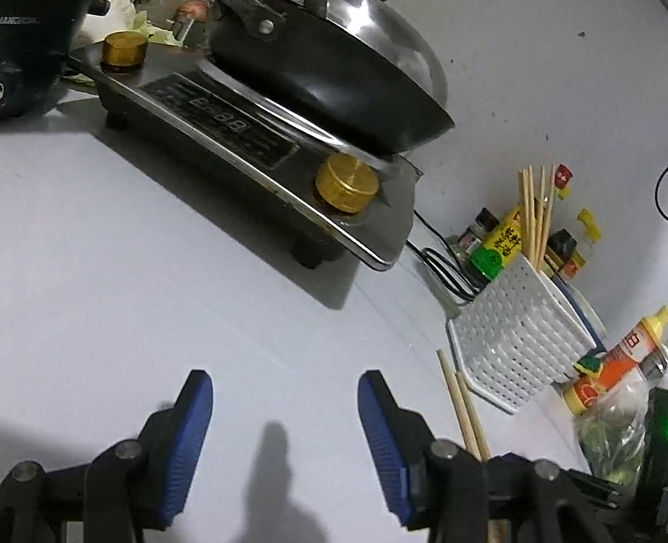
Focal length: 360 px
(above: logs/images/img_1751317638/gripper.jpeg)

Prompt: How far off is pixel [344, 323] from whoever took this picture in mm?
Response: The camera is 272 mm from pixel [344, 323].

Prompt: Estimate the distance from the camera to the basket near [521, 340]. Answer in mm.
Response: Its depth is about 285 mm.

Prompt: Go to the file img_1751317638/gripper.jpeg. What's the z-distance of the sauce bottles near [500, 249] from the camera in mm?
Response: 566 mm or so.

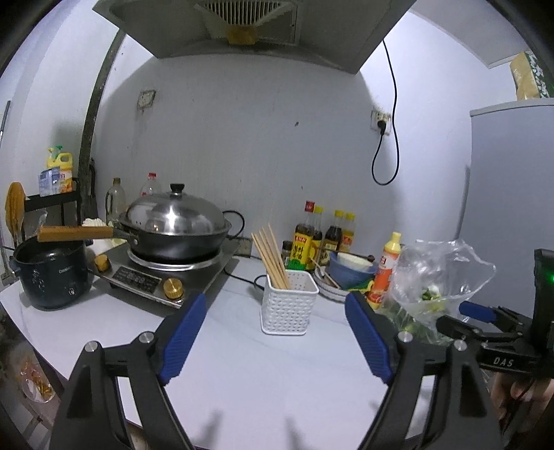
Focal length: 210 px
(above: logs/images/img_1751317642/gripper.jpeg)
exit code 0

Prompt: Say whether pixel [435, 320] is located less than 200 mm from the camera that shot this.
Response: no

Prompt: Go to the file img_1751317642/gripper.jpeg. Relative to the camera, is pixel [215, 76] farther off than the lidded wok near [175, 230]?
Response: yes

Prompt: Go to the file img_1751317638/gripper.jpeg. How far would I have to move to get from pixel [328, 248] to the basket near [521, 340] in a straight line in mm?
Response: Around 187 mm, point to point.

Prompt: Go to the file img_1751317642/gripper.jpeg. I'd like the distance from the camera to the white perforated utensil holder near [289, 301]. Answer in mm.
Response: About 401 mm from the camera.

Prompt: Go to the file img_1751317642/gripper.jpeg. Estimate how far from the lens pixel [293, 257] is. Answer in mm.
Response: The camera is 711 mm from pixel [293, 257].

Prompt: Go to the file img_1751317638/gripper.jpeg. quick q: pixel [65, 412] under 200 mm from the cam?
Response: yes

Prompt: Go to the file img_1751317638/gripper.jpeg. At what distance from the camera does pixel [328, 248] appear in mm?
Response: 276 mm from the camera.

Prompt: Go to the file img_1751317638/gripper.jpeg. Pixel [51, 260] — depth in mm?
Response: Its depth is about 150 mm.

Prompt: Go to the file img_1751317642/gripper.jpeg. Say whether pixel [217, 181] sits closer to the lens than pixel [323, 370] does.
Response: no

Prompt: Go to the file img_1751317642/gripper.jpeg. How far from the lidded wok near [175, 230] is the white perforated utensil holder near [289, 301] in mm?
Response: That's roughly 286 mm.

